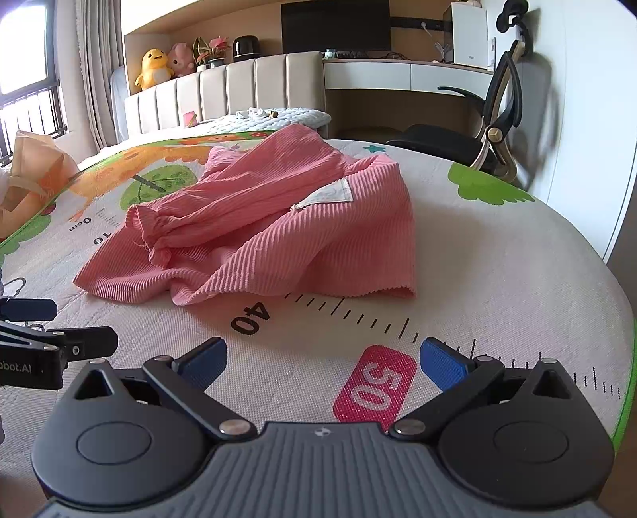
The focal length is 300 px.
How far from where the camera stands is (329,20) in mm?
1325

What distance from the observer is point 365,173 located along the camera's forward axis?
256mm

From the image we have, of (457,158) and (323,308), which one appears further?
(457,158)

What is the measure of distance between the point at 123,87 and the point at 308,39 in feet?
5.23

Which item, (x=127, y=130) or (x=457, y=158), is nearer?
(x=457, y=158)

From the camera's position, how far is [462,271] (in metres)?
0.23

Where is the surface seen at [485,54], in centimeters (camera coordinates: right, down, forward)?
(86.5, -114.9, 107.4)

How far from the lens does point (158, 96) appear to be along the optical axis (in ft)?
4.71

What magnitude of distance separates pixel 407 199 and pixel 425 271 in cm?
6.6

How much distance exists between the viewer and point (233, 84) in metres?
1.34

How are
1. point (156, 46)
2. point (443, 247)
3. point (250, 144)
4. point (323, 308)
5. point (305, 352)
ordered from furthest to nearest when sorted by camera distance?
point (156, 46) → point (250, 144) → point (443, 247) → point (323, 308) → point (305, 352)

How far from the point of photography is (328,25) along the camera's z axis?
1.34 m

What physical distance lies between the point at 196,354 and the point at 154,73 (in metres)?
2.29

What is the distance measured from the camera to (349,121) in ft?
5.69

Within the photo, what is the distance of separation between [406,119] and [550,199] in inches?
47.41

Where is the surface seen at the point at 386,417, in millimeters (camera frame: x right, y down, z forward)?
(35, 78, 142)

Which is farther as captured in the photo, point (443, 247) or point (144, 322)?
point (443, 247)

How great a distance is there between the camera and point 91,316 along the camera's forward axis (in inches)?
8.35

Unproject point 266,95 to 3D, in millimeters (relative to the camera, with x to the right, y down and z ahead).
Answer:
(-288, -928, 1347)

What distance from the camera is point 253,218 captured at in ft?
0.89

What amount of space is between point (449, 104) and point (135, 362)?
6.479ft

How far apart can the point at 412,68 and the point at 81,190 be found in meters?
1.47

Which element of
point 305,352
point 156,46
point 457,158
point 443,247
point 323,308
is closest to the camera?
point 305,352
